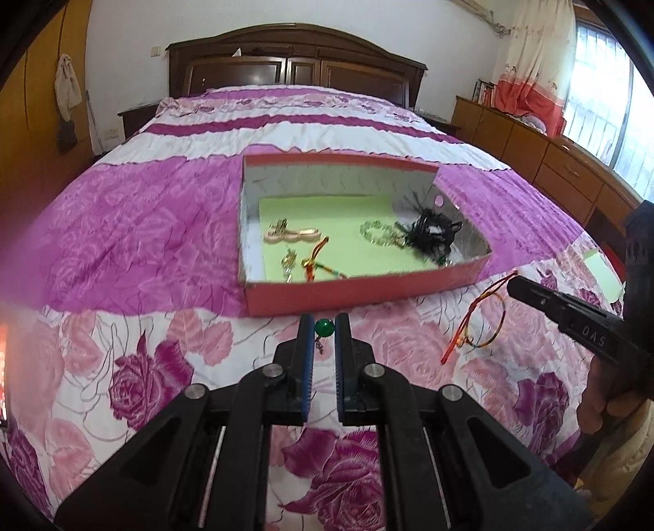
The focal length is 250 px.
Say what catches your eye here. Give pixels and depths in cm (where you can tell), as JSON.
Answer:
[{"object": "box", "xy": [360, 292], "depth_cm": 21.6}, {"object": "red cord bracelet", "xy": [480, 322]}, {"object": "bedspread", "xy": [163, 228], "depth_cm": 26.8}, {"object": "green bead", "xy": [325, 326], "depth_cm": 11.8}]

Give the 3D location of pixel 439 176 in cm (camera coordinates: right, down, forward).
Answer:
(27.3, -20.0, 52.2)

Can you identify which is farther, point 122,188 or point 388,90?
point 388,90

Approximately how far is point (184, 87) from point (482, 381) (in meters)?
2.07

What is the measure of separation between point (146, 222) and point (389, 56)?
2.13m

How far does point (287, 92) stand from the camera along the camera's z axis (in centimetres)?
121.6

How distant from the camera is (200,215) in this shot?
0.30 metres

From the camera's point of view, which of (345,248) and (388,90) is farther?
(388,90)

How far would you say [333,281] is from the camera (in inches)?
7.63

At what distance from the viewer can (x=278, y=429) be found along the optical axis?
14.4 cm

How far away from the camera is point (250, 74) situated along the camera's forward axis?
1354mm

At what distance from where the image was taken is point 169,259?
9.84 inches

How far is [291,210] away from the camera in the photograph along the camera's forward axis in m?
0.32

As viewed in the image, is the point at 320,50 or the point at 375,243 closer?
the point at 375,243

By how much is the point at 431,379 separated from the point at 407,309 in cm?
7.7

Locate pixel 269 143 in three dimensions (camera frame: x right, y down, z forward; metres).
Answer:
(-0.120, -0.262, 0.507)

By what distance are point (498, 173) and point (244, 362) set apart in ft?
3.18

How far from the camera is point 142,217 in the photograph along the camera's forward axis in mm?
272
